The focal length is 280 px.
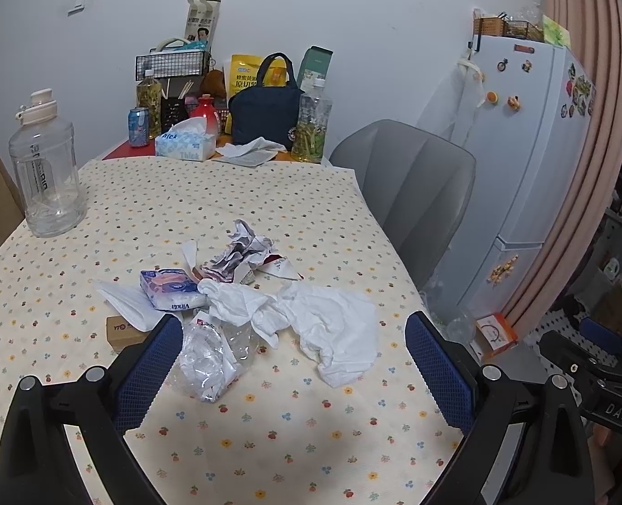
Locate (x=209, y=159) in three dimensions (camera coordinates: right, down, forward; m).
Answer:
(-0.245, -0.226, 0.622)

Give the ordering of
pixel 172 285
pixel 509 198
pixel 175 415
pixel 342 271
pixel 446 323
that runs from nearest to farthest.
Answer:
1. pixel 175 415
2. pixel 172 285
3. pixel 342 271
4. pixel 509 198
5. pixel 446 323

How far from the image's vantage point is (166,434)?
165 mm

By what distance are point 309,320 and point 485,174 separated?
1.124 metres

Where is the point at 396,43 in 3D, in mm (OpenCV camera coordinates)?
(386, -879, 902)

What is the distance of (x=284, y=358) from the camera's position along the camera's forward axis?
0.836 ft

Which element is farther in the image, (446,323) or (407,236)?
(446,323)

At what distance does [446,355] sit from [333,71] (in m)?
1.158

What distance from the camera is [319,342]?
0.896 feet

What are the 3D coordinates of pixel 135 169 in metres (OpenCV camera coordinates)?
(-0.403, -0.189, 0.532)

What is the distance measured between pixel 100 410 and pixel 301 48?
1.170 m

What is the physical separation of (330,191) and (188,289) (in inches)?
16.12

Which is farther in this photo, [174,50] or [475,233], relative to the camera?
[475,233]

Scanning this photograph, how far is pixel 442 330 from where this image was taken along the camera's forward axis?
41.54 inches

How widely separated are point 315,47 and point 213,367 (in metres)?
1.046

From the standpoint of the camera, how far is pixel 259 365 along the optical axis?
0.799 feet

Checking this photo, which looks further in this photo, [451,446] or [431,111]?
[431,111]

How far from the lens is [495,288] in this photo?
1131mm

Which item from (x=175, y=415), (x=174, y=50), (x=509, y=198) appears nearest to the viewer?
(x=175, y=415)

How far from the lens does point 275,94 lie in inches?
27.01

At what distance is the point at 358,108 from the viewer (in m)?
1.065

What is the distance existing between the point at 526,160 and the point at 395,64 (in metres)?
0.678

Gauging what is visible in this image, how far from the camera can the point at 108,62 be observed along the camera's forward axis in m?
0.693
